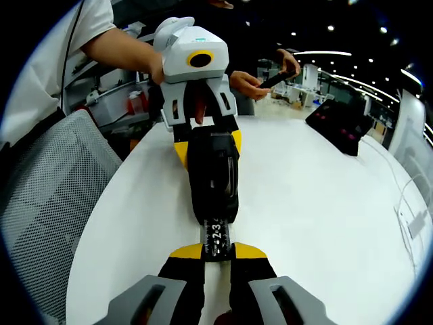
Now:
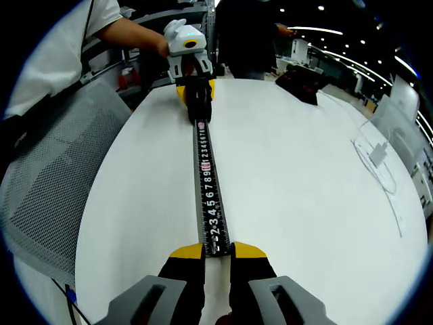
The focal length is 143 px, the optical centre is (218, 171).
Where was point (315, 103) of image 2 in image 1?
[355, 154]
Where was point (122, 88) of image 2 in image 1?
[130, 113]
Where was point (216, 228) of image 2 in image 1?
moved
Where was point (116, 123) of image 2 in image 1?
[97, 180]
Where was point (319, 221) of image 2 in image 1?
out of view
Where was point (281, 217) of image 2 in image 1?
out of view
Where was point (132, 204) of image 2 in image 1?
out of view
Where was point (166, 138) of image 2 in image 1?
[154, 249]
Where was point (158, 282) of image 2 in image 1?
on the gripper
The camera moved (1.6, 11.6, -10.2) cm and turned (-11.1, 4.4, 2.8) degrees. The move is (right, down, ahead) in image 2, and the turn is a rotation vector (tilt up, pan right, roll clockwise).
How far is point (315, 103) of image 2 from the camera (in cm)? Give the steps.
Same point in image 1: (355, 154)
Lens distortion: too large to triangulate
Estimated depth ≈ 36.2 cm
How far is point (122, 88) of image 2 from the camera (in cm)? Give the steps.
Same point in image 1: (130, 113)
Lens distortion: too large to triangulate
Estimated depth ≈ 90.2 cm
